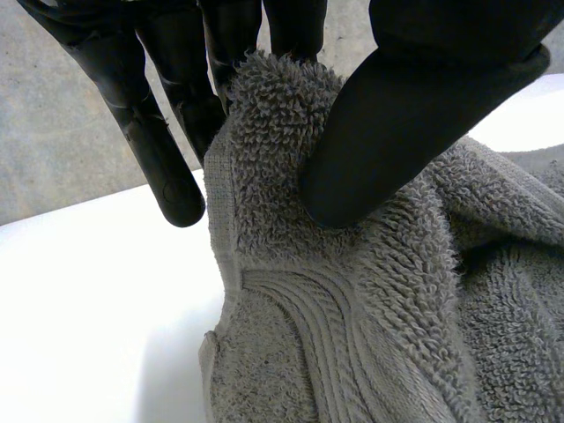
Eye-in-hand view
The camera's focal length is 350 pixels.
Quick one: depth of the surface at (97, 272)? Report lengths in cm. The surface at (97, 272) sits about 33 centimetres away.
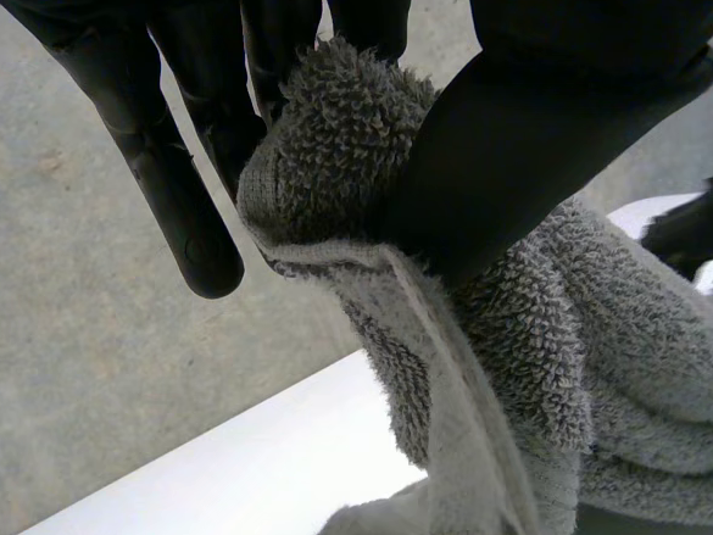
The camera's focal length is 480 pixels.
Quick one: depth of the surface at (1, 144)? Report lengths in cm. The surface at (1, 144) sits about 57 centimetres away.
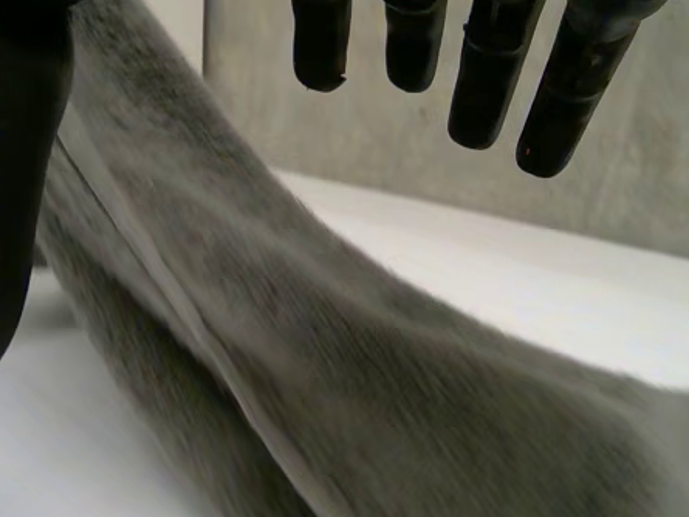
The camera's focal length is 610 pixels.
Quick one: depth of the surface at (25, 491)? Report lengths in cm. The surface at (25, 491) sits about 24 centimetres away.
